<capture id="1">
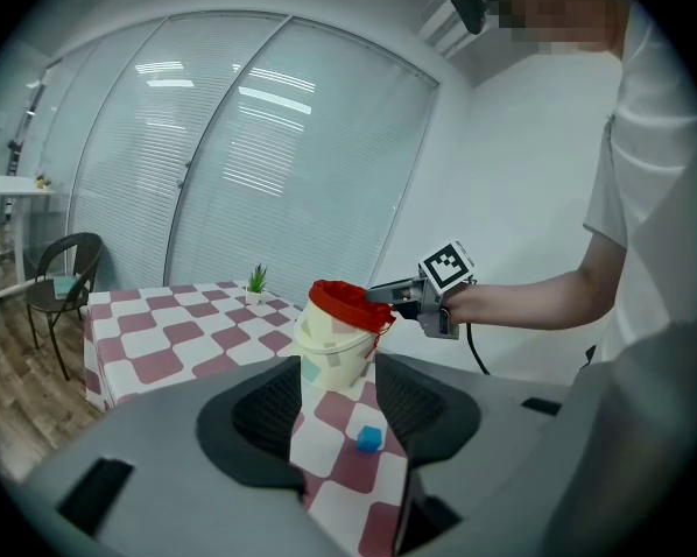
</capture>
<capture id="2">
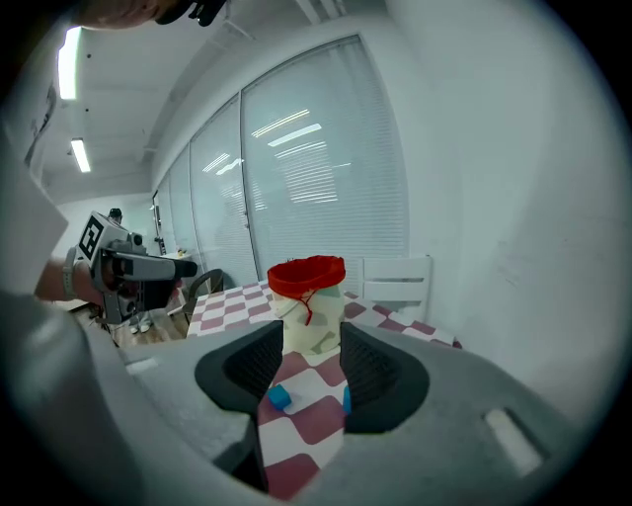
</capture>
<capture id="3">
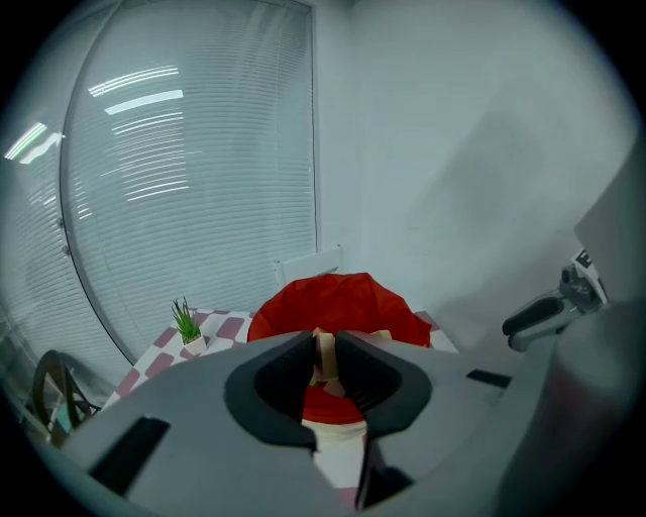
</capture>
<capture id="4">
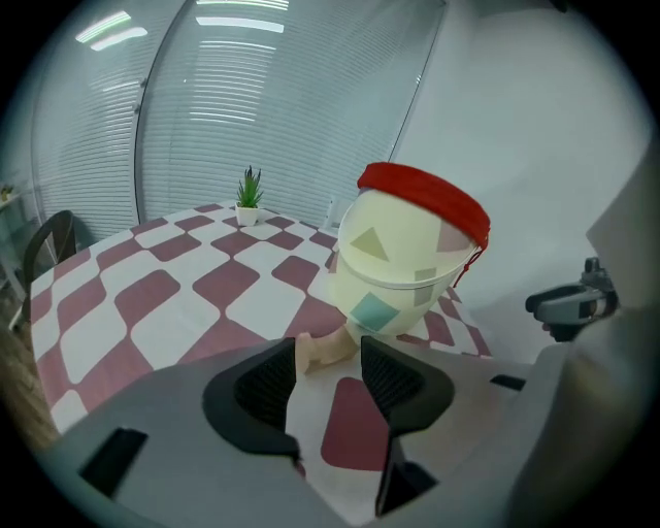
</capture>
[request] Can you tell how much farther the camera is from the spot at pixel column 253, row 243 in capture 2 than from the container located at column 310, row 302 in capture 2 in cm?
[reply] 90.6 centimeters
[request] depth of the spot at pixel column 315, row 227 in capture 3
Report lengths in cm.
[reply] 71.1 centimeters
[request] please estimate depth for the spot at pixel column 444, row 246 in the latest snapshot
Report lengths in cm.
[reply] 13.4 centimeters
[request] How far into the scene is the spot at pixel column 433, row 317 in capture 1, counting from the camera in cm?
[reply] 28.0 centimeters
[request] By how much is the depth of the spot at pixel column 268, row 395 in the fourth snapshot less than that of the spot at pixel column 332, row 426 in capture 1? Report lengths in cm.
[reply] 19.2 centimeters
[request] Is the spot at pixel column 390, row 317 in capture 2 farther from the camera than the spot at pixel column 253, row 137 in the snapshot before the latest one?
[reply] No
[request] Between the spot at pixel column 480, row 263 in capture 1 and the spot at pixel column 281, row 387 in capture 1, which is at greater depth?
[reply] The spot at pixel column 480, row 263 in capture 1
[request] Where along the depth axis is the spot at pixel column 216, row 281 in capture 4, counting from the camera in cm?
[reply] 18.0 centimeters
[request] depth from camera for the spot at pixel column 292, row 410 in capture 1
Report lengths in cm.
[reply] 8.2 centimeters
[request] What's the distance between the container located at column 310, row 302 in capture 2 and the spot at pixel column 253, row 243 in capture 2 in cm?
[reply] 104.1 centimeters
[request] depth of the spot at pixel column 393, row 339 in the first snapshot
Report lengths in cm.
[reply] 105.4 centimeters
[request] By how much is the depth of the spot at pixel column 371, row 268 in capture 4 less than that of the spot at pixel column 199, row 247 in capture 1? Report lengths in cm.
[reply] 53.4 centimeters
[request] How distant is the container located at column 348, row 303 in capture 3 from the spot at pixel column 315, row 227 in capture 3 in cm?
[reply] 53.6 centimeters
